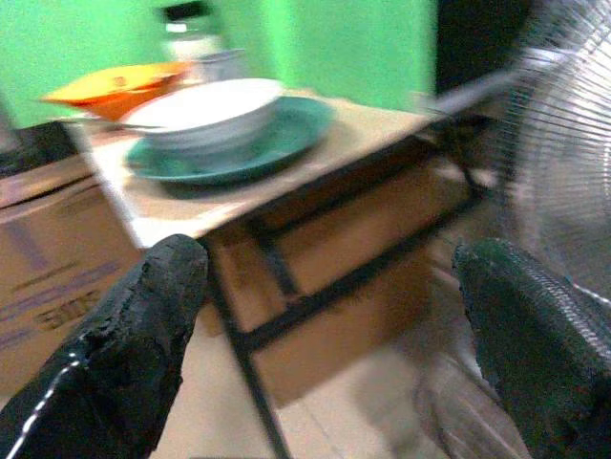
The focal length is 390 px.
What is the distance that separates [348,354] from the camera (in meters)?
0.929

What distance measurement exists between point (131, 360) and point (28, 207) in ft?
3.337

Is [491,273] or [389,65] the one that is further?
[389,65]

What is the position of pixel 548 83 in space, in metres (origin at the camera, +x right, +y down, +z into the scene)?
(0.213, -0.125, 0.334)

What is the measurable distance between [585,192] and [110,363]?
0.384 m

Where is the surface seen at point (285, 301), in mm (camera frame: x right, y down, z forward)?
(-27, 113, 584)

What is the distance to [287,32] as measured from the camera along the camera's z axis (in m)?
0.571

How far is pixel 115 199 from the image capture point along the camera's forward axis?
0.373 m

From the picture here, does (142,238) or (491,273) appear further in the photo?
(142,238)

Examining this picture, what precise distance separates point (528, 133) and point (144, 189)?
0.370 meters

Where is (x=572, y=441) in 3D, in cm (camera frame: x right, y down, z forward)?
(4.3, 3.4, 6.2)

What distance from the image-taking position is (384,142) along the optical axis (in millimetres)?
415

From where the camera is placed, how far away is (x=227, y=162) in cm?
37.7

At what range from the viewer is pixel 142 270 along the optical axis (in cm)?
7.6

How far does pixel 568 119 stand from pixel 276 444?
0.639 metres

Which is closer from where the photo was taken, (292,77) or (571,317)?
(571,317)

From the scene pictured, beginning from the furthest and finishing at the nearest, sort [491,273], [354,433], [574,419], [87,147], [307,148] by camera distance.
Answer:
1. [354,433]
2. [87,147]
3. [307,148]
4. [491,273]
5. [574,419]

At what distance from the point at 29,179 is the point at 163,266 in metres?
1.162

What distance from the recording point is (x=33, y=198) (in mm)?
912

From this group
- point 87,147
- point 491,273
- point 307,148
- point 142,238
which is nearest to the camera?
point 491,273

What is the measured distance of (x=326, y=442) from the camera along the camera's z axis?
2.664ft

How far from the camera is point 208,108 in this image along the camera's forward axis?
1.480 feet

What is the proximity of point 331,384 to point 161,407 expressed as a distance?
2.981 feet
